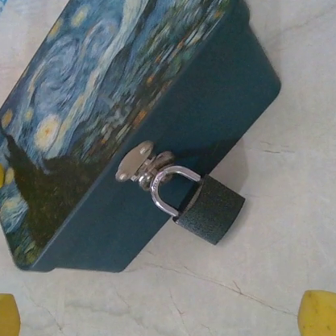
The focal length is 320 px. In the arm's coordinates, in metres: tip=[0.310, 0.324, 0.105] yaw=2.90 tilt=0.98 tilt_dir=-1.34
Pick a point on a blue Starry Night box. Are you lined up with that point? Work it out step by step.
Blue Starry Night box: pixel (117, 92)
Spot straight below the gripper: (256, 309)
Gap right in the image ≈ -0.030 m
Gap up in the image ≈ 0.099 m
Image right, in the arm's axes = (cos(yaw), sin(yaw)) = (cos(2.90), sin(2.90)) = (-0.971, 0.239)
Image up, in the arm's axes = (-sin(yaw), cos(yaw)) = (-0.239, -0.971)
Move = gap right × image right + gap up × image up = -0.030 × (-0.971, 0.239) + 0.099 × (-0.239, -0.971) = (0.005, -0.103) m
Target = tip + move = (0.310, 0.324) + (0.005, -0.103) = (0.315, 0.221) m
Distance to move = √(0.005² + (-0.103)²) = 0.103 m
Lined up (within 0.02 m)? 0.103 ≥ 0.02, so no
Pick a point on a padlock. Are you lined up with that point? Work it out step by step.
Padlock: pixel (212, 211)
Spot straight below the gripper: (256, 309)
Gap right in the image ≈ -0.009 m
Gap up in the image ≈ 0.047 m
Image right, in the arm's axes = (cos(yaw), sin(yaw)) = (cos(2.90), sin(2.90)) = (-0.971, 0.239)
Image up, in the arm's axes = (-sin(yaw), cos(yaw)) = (-0.239, -0.971)
Move = gap right × image right + gap up × image up = -0.009 × (-0.971, 0.239) + 0.047 × (-0.239, -0.971) = (-0.002, -0.048) m
Target = tip + move = (0.310, 0.324) + (-0.002, -0.048) = (0.308, 0.276) m
Distance to move = √((-0.002)² + (-0.048)²) = 0.048 m
Lined up (within 0.02 m)? 0.048 ≥ 0.02, so no
